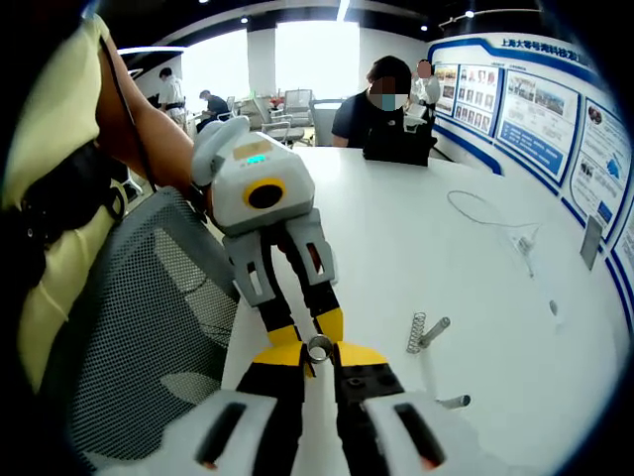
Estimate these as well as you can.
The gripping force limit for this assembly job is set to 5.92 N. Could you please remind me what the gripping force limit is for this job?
5.92 N
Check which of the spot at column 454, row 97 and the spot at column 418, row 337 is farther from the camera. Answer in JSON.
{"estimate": "spot at column 454, row 97"}
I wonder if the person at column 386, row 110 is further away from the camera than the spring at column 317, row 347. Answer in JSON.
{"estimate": true}
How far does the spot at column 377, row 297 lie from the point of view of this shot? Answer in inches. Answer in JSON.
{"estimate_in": 10.3}
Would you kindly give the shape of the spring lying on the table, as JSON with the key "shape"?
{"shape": "coil"}
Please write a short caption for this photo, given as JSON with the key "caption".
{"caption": "Yellow-tipped grippers handling a small metal part over a white table in an office"}
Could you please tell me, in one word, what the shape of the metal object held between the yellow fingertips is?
Cylinder
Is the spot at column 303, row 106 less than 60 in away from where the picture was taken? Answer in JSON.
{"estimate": false}
